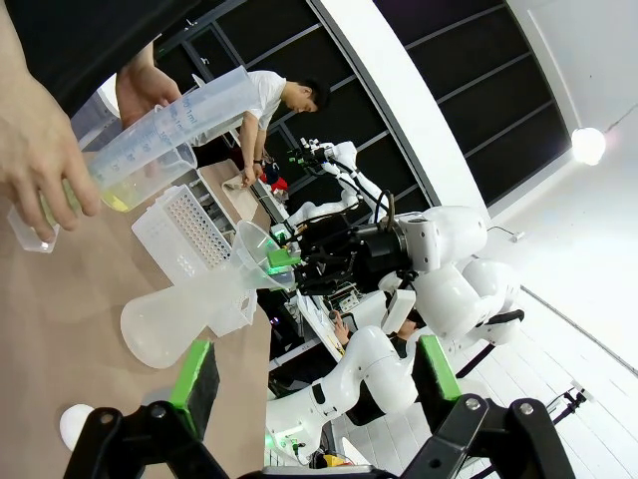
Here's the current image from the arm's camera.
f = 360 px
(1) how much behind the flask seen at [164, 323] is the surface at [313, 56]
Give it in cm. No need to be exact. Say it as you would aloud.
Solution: Three hundred sixty-one centimetres.
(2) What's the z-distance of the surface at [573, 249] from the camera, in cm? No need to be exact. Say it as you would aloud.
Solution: Three hundred sixteen centimetres.
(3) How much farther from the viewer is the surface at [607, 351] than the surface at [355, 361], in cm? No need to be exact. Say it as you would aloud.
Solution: One hundred seven centimetres.
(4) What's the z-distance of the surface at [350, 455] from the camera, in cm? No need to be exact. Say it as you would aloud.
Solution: One hundred nine centimetres.
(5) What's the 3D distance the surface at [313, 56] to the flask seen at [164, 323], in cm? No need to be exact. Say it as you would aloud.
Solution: Four hundred thirty-six centimetres.
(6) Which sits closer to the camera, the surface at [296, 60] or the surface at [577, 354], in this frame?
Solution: The surface at [577, 354].
